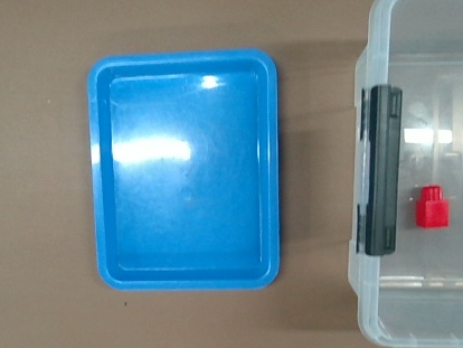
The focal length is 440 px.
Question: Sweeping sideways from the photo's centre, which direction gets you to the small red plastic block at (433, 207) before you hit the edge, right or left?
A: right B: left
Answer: A

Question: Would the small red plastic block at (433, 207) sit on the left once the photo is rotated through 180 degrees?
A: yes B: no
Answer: A

